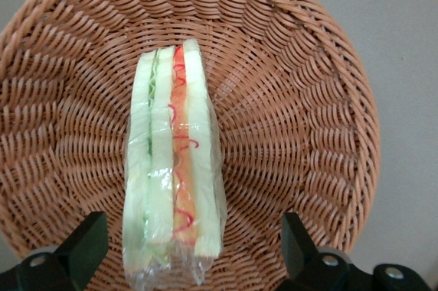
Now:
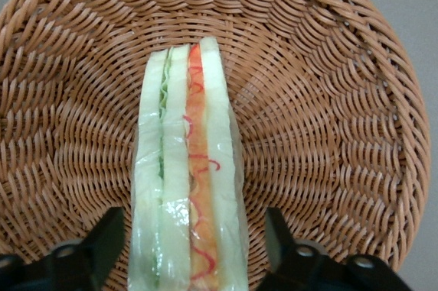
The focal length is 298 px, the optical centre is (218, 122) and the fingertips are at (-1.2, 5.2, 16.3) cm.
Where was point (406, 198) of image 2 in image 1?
[361, 174]
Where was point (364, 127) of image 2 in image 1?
[327, 115]
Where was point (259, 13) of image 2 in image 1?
[234, 18]
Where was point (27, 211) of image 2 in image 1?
[31, 196]
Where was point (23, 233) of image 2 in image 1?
[28, 215]
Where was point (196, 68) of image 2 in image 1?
[180, 65]
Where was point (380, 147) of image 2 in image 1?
[340, 132]
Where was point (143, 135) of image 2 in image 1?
[134, 121]
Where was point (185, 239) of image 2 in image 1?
[169, 200]
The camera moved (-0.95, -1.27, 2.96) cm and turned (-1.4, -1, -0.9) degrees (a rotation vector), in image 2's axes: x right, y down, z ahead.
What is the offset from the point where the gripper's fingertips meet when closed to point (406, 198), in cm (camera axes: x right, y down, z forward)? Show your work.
Same point in image 1: (361, 174)
Lens distortion: small
With the camera's turn undone = (361, 174) rotated by (1.4, 1, 0.9) degrees = (366, 169)
Shift in x = 366 - 406 = -40 px
Pixels from centre = 366 - 218 = 148 px
Depth = (focal length * move right - pixels from centre * move ahead) / shift = (298 * (-0.95) - 148 * 2.96) / (-40) = (-283.1 - 438.08) / (-40) = -721.18 / (-40) = 18.0 cm
Right of the camera = (x - centre x) * depth / focal length = (406 - 218) * 18.0 / 298 = 11.4 cm
Down from the camera = (y - centre y) * depth / focal length = (198 - 122) * 18.0 / 298 = 4.6 cm
From the fingertips = (right, down, depth) - fingertips = (11.4, 4.6, 18.0) - (-1.2, 5.2, 16.3) = (12.6, -0.6, 1.7) cm
Between the fingers? no
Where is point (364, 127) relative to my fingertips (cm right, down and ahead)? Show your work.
Same point in image 1: (327, 115)
Lens distortion: small
With the camera's turn undone = (327, 115) rotated by (1.4, 1, 0.9) degrees = (333, 109)
Shift in x = 333 - 364 = -31 px
Pixels from centre = 333 - 218 = 115 px
Depth = (focal length * move right - pixels from centre * move ahead) / shift = (298 * (-0.95) - 115 * 2.96) / (-31) = (-283.1 - 340.4) / (-31) = -623.5 / (-31) = 20.1 cm
Right of the camera = (x - centre x) * depth / focal length = (364 - 218) * 20.1 / 298 = 9.8 cm
Down from the camera = (y - centre y) * depth / focal length = (127 - 122) * 20.1 / 298 = 0.3 cm
From the fingertips = (right, down, depth) - fingertips = (9.8, 0.3, 20.1) - (-1.2, 5.2, 16.3) = (11.0, -4.9, 3.8) cm
Between the fingers? no
